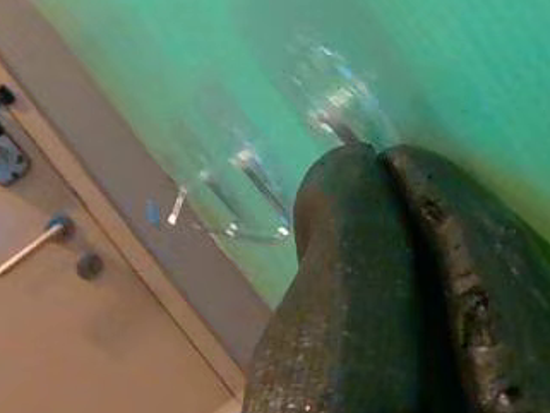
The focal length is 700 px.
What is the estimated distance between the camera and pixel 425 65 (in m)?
0.09

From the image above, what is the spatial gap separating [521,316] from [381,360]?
0.047ft

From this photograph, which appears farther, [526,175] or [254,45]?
[254,45]

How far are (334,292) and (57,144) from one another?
1121mm

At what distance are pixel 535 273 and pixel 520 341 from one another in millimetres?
11

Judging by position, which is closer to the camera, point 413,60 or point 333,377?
point 333,377

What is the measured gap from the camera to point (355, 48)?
10.1 cm

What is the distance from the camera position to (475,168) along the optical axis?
0.294 feet

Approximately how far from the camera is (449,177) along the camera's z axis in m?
0.09

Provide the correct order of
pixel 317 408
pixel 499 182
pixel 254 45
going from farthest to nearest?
pixel 254 45, pixel 499 182, pixel 317 408

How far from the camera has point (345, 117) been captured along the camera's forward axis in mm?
121

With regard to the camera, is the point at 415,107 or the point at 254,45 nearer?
the point at 415,107

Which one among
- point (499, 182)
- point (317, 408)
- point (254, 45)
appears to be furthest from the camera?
point (254, 45)

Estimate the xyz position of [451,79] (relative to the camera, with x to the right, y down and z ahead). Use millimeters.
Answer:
(22, -16, 83)

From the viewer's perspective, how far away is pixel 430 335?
0.234 feet

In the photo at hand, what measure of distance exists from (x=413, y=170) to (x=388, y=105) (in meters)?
0.02

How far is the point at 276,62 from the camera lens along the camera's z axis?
0.13 meters

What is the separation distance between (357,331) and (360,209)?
0.02 metres

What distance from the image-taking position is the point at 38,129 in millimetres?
1122

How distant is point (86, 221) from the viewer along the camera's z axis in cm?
114.8

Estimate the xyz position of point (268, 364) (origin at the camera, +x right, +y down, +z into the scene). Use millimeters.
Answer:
(0, 14, 66)

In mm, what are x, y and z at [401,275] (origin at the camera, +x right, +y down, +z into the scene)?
(13, 7, 72)
